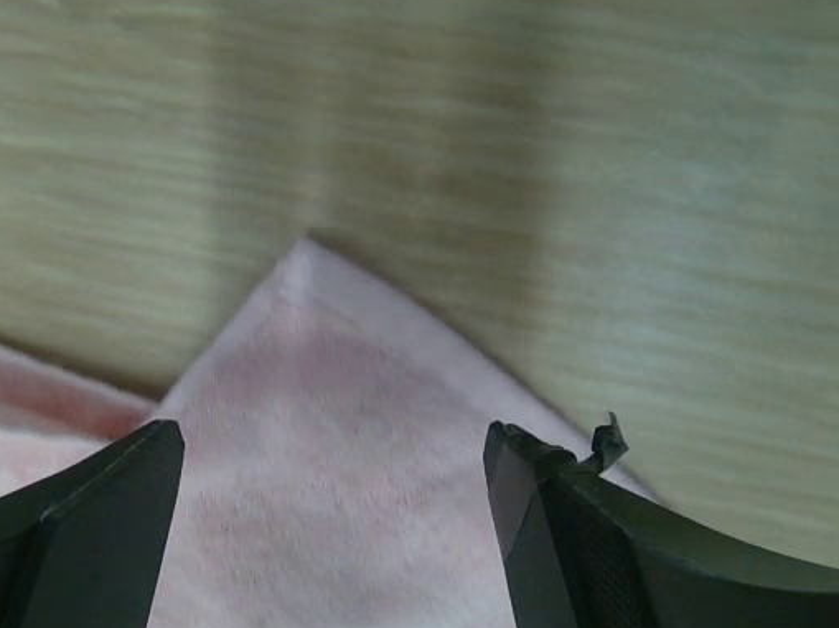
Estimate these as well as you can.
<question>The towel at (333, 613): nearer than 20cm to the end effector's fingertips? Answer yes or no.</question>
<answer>Yes</answer>
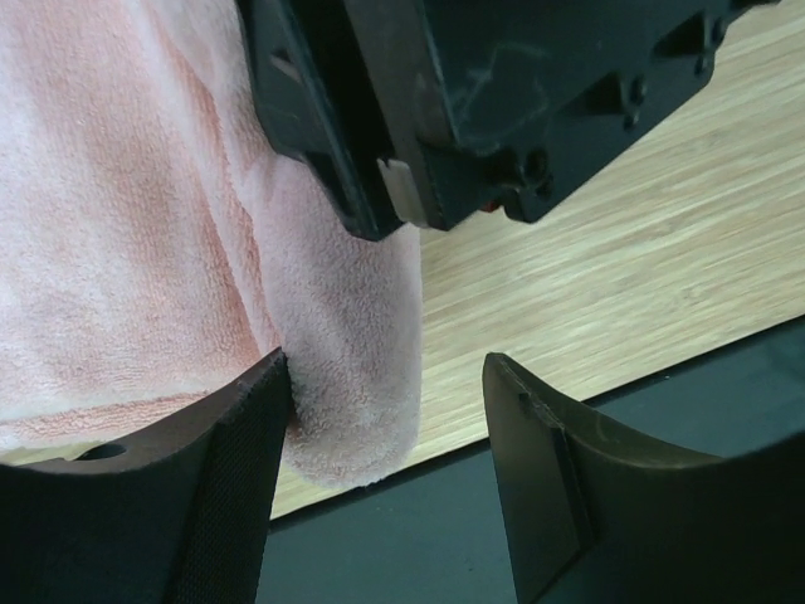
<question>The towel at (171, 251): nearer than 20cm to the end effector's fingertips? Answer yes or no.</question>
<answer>Yes</answer>
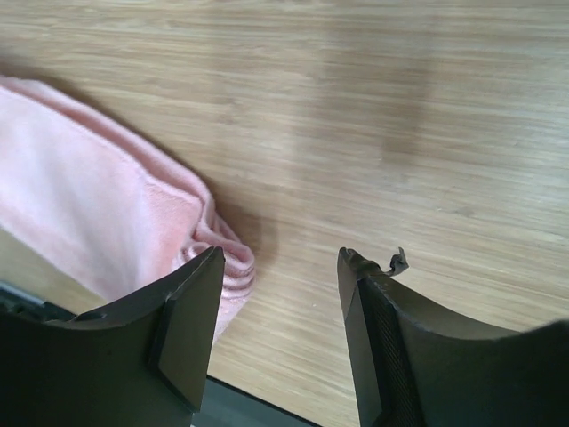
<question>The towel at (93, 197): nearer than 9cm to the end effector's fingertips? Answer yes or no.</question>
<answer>No</answer>
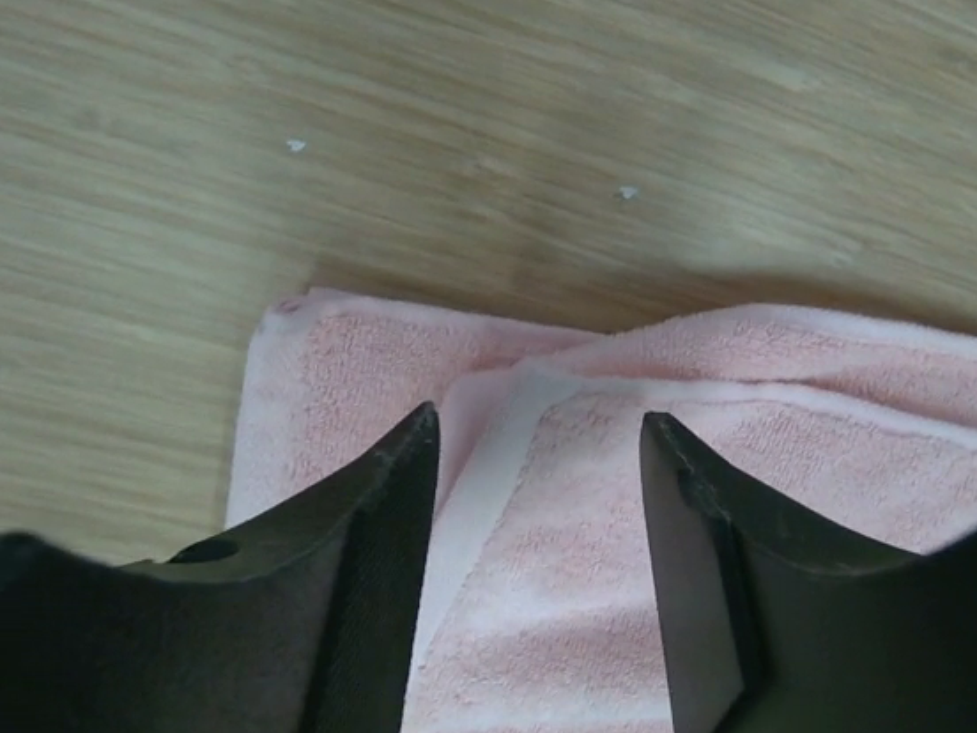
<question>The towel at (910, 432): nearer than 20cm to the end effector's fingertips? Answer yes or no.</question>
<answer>Yes</answer>
